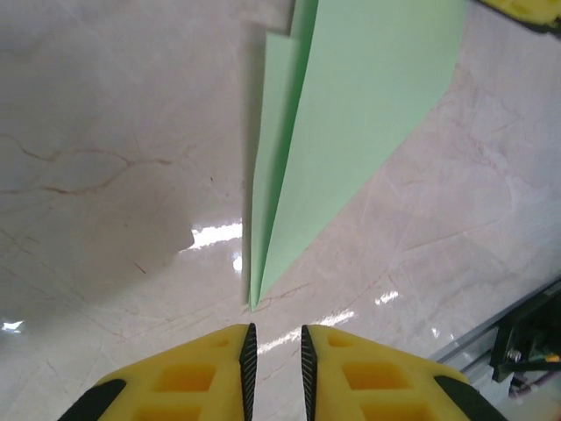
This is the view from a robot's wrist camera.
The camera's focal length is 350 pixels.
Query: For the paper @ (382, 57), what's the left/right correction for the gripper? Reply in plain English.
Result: Compared with the fingertips, the paper @ (382, 57) sits off to the side by 4.2 centimetres right.
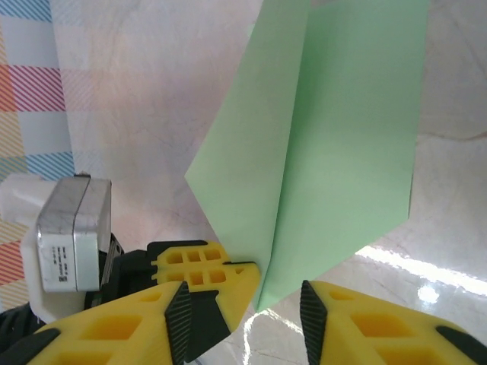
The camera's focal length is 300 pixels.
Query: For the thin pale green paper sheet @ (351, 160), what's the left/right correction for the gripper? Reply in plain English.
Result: Compared with the fingertips, the thin pale green paper sheet @ (351, 160) sits off to the side by 5.3 centimetres right.
